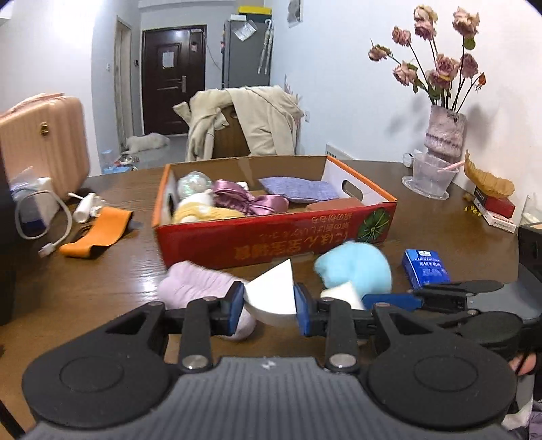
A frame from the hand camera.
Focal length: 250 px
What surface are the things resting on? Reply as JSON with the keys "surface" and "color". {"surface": "tabletop", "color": "brown"}
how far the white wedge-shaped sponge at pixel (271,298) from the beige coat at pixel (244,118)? 108.1 cm.
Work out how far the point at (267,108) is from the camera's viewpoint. 108.1 cm.
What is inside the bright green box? The box is reddish-brown, not green; it holds soft, bunched items.
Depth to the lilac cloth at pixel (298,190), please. 44.3 cm.
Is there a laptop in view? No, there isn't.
